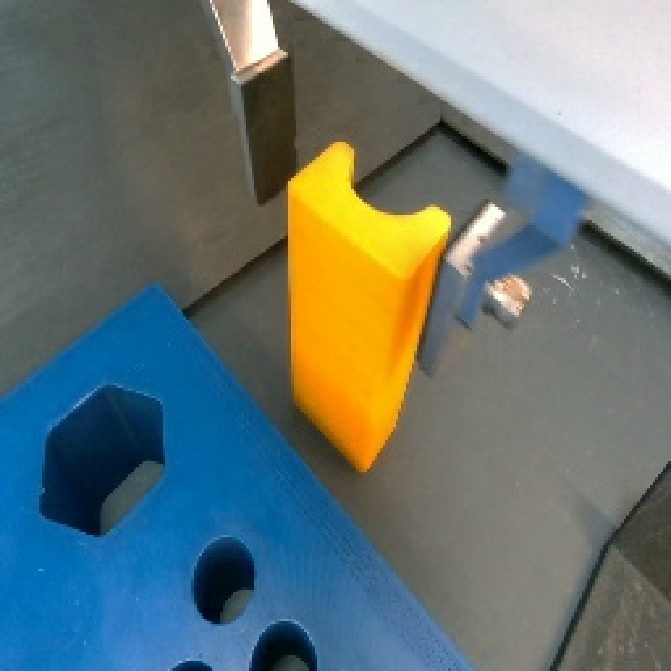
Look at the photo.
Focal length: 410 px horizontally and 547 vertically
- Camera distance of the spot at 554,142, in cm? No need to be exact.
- 7 centimeters
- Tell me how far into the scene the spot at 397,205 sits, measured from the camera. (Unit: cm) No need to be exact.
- 29 centimeters
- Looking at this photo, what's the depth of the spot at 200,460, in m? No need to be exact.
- 0.14 meters
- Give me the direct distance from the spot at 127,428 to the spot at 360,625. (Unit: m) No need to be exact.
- 0.11 meters
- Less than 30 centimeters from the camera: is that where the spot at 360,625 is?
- yep
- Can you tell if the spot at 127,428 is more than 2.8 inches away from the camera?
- yep
